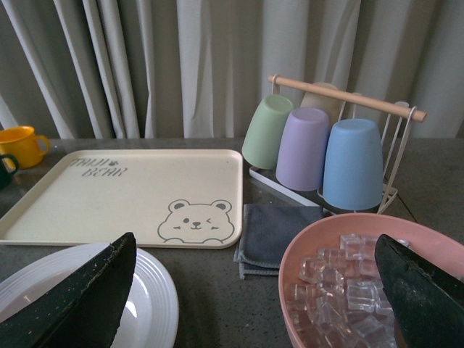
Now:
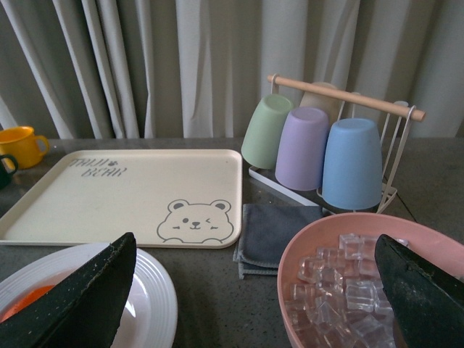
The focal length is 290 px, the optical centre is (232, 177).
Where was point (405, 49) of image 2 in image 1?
[406, 50]
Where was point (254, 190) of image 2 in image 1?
[255, 190]
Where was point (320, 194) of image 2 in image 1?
[321, 195]
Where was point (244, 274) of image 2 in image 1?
[245, 274]
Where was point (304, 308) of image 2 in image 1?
[305, 308]
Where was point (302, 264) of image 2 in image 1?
[303, 265]
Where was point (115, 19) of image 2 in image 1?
[116, 19]
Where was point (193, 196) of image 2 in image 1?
[193, 196]
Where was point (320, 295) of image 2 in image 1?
[321, 295]
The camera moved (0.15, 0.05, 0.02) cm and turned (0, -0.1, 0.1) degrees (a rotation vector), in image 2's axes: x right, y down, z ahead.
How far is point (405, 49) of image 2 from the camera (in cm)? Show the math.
In image 1: (406, 50)
Lens distortion: small
Without the rotation = (406, 50) rotated by (0, 0.1, -0.1) degrees = (406, 50)
Disparity in x = 406 − 405 = 1 px, too small to triangulate
Depth ≈ 56.9 cm
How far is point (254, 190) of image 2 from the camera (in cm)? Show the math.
In image 1: (255, 190)
Lens distortion: small
Without the rotation = (255, 190) rotated by (0, 0.1, -0.1) degrees = (256, 190)
Disparity in x = 256 − 254 = 2 px, too small to triangulate
Depth ≈ 51.0 cm
